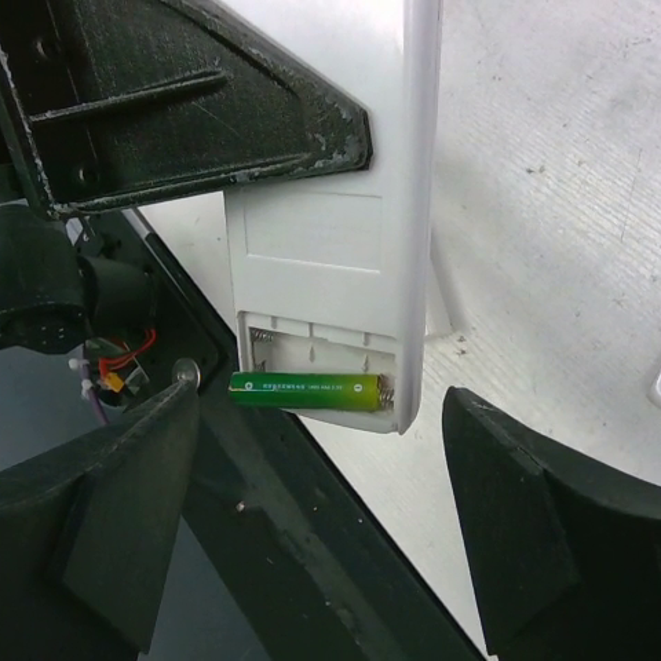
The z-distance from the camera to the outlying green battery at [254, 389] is 15 cm.
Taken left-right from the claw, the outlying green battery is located 2 cm left.
